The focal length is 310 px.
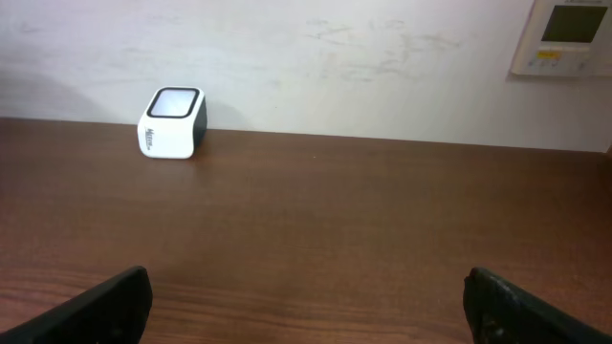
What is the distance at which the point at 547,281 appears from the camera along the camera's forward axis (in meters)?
0.32

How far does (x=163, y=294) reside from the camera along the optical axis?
287 mm

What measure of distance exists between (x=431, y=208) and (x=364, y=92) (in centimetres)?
25.9

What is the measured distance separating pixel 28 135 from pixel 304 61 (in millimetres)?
538

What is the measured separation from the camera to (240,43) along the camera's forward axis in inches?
21.70

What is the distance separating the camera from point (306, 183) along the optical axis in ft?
1.53

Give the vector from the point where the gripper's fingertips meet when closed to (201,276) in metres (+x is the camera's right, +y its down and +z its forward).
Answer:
(-0.101, 0.070, 0.213)

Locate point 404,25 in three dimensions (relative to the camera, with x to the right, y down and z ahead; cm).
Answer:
(17.0, -24.4, 51.6)

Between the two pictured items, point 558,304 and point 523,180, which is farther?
point 523,180

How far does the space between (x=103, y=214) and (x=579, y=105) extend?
790 mm

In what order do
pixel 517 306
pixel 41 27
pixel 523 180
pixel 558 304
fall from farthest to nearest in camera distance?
pixel 41 27 → pixel 523 180 → pixel 558 304 → pixel 517 306

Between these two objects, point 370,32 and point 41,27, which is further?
point 41,27

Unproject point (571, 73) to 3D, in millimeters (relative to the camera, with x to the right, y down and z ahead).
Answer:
(454, -166, 520)

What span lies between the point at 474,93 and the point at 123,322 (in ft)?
2.06

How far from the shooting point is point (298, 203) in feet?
1.39

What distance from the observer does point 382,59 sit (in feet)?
1.79

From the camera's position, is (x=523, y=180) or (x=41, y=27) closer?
(x=523, y=180)

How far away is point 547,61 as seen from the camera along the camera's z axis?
0.51 metres

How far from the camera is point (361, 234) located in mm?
371

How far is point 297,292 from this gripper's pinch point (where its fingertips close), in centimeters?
21.6

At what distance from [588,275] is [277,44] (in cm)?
53.2

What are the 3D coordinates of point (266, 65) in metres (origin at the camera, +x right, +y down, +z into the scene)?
(-0.067, -0.193, 0.567)

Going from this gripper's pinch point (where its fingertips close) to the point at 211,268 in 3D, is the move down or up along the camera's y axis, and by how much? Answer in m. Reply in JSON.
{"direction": "down", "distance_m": 0.066}

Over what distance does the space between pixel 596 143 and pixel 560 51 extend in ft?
0.73

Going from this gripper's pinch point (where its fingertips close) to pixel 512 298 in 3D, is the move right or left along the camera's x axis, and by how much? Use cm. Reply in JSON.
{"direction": "right", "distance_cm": 5.0}

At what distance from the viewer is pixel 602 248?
367 mm

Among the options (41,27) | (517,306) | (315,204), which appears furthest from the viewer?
(41,27)
